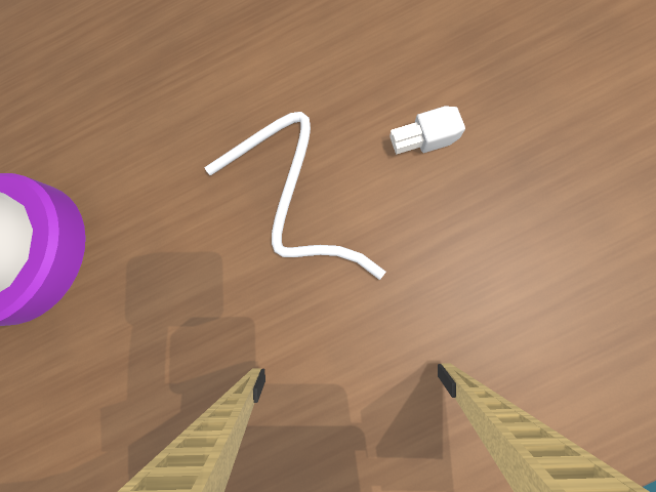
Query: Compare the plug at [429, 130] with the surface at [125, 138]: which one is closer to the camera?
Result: plug at [429, 130]
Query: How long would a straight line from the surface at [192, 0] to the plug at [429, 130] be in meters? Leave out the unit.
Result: 0.192
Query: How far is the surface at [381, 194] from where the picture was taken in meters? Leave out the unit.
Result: 0.174
